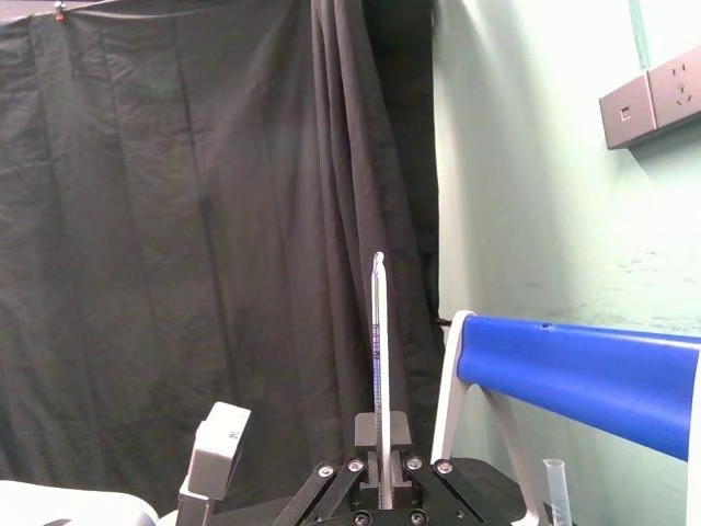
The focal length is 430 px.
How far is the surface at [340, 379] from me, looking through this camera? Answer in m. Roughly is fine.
Roughly 1.00 m.

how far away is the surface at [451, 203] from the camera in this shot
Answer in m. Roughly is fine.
Roughly 1.28 m.

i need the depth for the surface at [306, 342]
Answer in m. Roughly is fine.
Roughly 1.11 m.

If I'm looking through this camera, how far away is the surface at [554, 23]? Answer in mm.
Roughly 808 mm.

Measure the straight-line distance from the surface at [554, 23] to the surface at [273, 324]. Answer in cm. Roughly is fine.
Roughly 92 cm.

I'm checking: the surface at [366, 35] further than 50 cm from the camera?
Yes.

